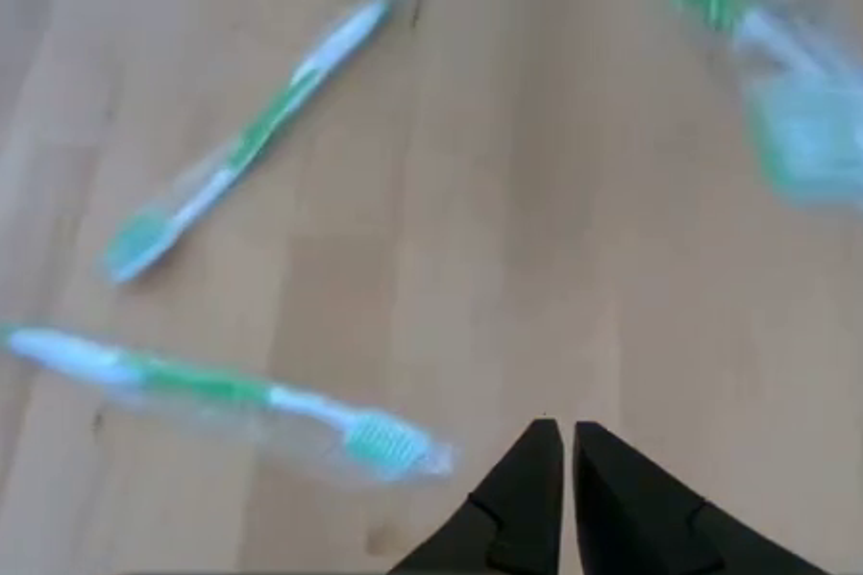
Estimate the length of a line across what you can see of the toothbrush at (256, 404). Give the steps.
Real size ≈ 18.7 cm
Opposite edges: (18, 327), (451, 468)
Size in the image = √((451 − 18)² + (468 − 327)²) = 455 px
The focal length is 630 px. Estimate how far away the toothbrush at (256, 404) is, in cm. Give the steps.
Depth = focal length × real size ÷ size in the image = 630 × 18.7 ÷ 455 = 25.9 cm
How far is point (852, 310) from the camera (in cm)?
25.8
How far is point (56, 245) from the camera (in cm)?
26.7
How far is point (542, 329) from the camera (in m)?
0.255
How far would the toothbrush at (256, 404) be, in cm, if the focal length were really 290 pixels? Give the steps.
Depth = focal length × real size ÷ size in the image = 290 × 18.7 ÷ 455 = 11.9 cm
